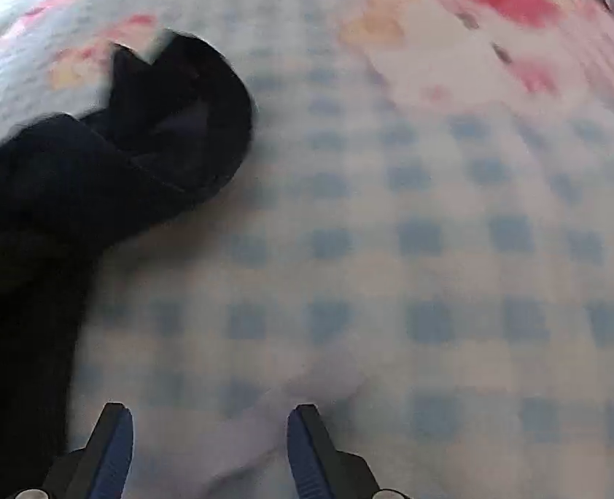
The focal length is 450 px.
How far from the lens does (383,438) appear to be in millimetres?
110

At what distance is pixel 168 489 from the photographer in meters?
0.116

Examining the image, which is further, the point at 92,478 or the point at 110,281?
the point at 110,281

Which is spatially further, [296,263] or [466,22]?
[466,22]

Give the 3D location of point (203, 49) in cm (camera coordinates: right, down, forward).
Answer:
(-4.9, -10.8, 21.9)

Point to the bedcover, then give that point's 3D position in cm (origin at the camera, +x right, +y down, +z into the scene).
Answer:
(500,264), at (6.0, 0.3, 12.8)

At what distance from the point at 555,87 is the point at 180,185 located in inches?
6.93

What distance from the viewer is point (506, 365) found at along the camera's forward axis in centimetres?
11.1

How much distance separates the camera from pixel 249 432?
12.1 cm

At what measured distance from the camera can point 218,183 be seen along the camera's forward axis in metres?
0.165

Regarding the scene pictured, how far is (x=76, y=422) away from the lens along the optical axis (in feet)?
0.442

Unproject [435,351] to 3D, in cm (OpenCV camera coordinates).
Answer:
(3.6, 2.7, 11.9)

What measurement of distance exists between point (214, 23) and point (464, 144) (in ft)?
0.710

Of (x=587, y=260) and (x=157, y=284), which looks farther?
(x=157, y=284)

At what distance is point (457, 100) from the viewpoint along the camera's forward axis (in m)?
0.184

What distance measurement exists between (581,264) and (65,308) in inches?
7.27

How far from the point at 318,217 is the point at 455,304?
0.059m

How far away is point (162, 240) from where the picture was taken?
0.571 ft
